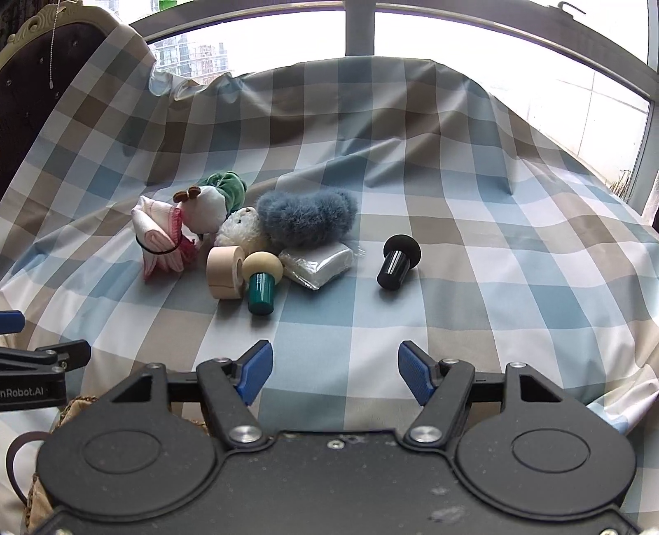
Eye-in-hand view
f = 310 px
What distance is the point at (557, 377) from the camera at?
7.9 inches

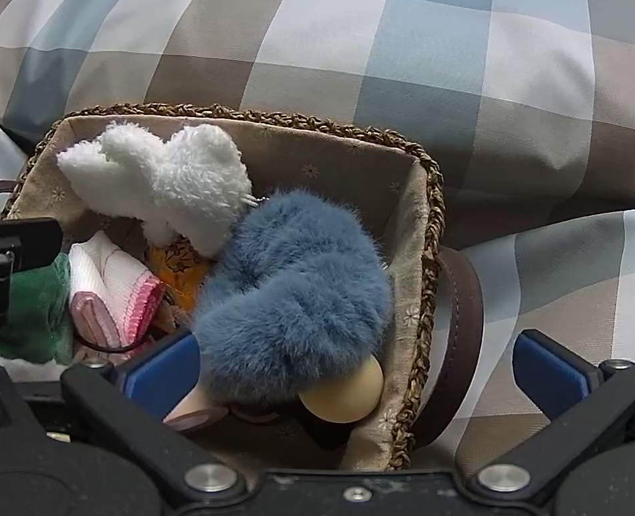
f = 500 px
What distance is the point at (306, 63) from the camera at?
10.0 inches

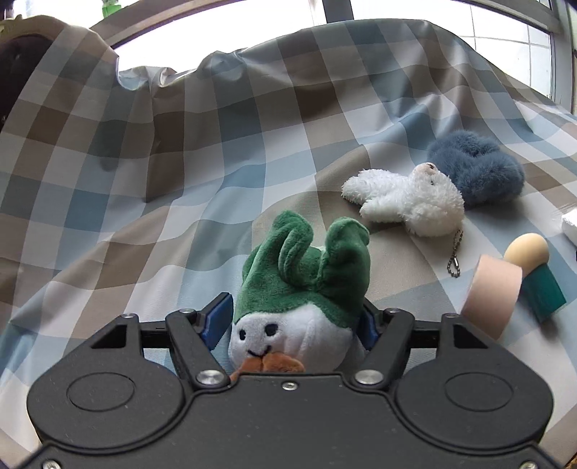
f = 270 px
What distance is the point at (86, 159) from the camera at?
12.5 inches

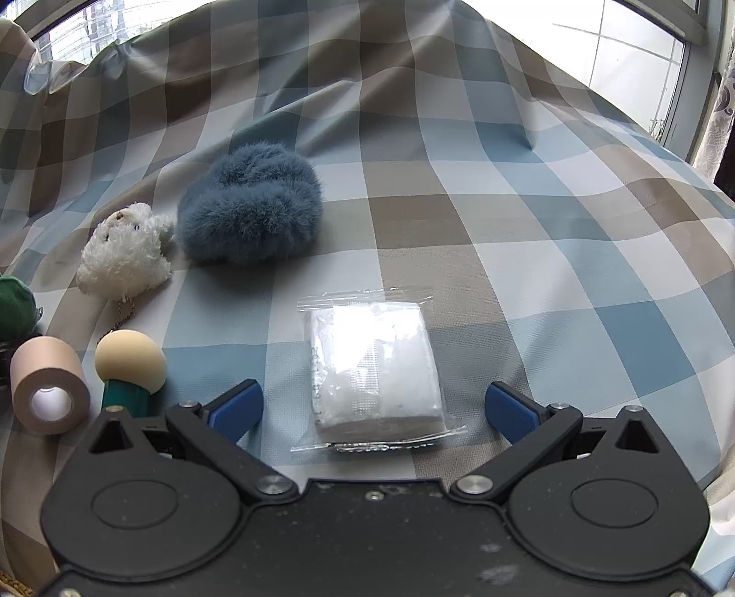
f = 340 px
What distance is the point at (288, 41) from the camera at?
11.9 inches

